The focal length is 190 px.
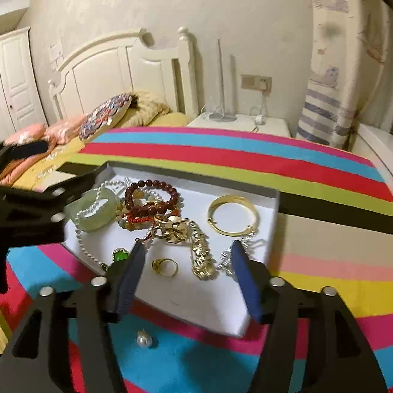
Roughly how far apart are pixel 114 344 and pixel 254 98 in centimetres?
115.9

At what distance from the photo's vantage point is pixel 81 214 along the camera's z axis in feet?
0.715

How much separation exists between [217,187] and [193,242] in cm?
8.8

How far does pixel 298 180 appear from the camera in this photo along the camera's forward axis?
27.9 cm

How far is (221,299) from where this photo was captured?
154 mm

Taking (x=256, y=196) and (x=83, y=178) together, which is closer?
(x=83, y=178)

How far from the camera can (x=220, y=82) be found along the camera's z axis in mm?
886

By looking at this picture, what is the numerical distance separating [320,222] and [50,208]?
0.966 feet

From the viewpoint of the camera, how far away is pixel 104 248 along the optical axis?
205mm

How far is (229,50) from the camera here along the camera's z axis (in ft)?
2.606

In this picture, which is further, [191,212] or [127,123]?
[127,123]

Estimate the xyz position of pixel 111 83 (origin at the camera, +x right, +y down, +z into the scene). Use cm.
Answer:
(-62.2, -85.0, 110.6)

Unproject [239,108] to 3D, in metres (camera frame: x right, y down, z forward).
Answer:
(0.259, -0.527, 1.016)

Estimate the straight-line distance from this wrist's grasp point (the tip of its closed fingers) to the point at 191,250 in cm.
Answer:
6.5

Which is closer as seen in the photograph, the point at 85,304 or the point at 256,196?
the point at 85,304

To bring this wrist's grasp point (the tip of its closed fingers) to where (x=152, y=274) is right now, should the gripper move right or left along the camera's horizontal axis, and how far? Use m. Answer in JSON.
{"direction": "left", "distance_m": 0.040}

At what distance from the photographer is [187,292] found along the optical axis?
16.2cm

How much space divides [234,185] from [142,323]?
193 millimetres

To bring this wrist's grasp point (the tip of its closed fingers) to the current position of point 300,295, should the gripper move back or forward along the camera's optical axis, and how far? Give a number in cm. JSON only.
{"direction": "back", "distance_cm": 6.0}

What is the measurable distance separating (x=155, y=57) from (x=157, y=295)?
1222mm

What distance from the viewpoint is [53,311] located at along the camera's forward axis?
1.85 inches

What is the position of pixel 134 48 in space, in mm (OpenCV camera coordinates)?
(-383, -960, 873)

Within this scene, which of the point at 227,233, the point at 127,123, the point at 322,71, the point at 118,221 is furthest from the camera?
the point at 127,123

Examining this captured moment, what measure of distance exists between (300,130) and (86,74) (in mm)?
1572

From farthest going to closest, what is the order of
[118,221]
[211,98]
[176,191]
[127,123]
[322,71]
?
[211,98], [127,123], [322,71], [176,191], [118,221]

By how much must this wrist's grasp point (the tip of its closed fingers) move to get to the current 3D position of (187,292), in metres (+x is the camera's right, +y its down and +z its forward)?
(-0.003, 0.052, 0.034)

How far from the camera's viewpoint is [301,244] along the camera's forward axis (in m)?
0.190
